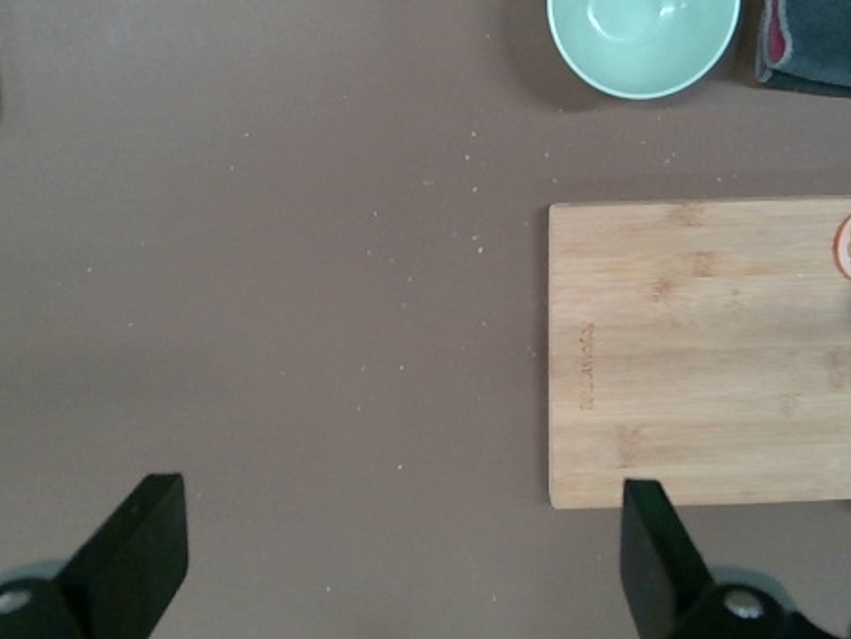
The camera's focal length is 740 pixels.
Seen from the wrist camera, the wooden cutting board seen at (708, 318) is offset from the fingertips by 194 millimetres right.
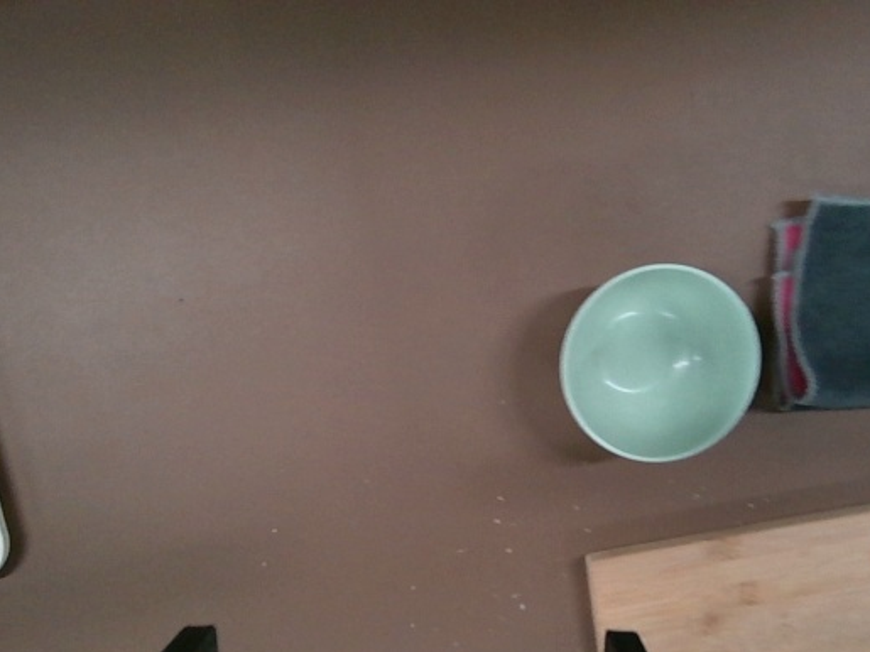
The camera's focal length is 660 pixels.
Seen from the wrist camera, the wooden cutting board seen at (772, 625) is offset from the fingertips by 237 millimetres right.
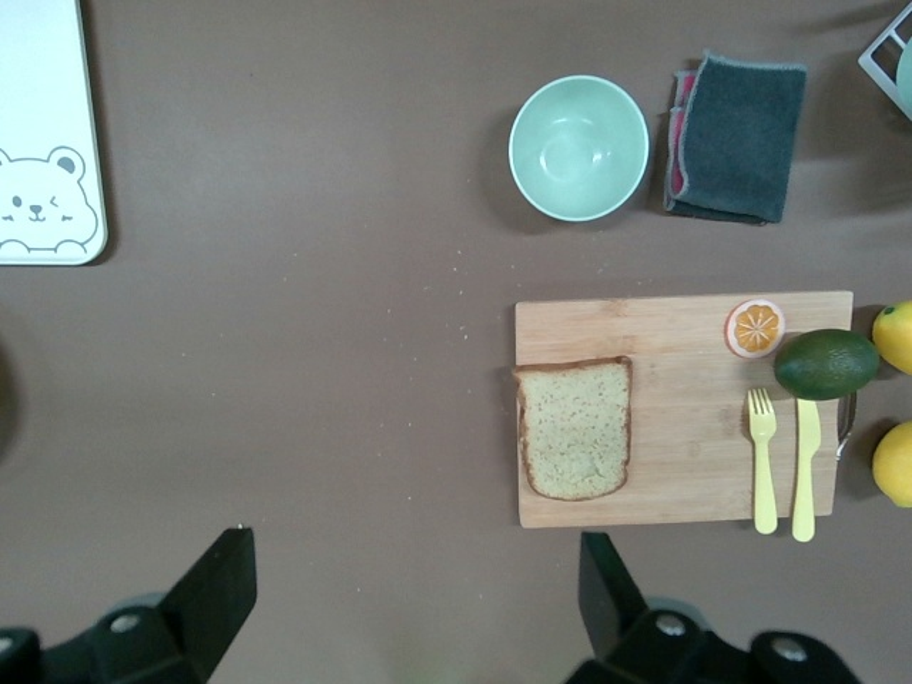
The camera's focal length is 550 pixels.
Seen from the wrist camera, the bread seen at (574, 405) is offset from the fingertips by 125 millimetres right.
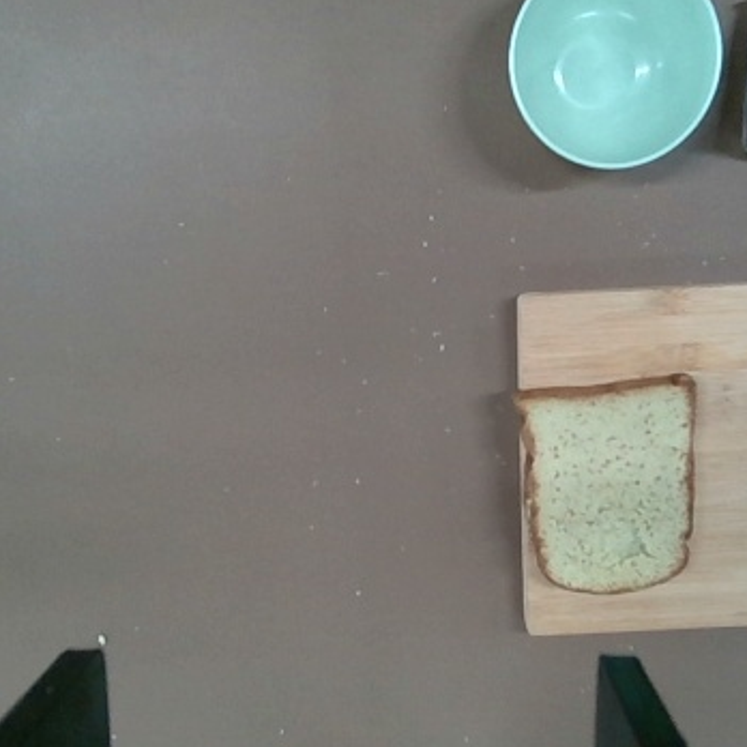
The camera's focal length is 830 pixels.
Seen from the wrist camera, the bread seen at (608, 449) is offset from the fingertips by 137 millimetres right.
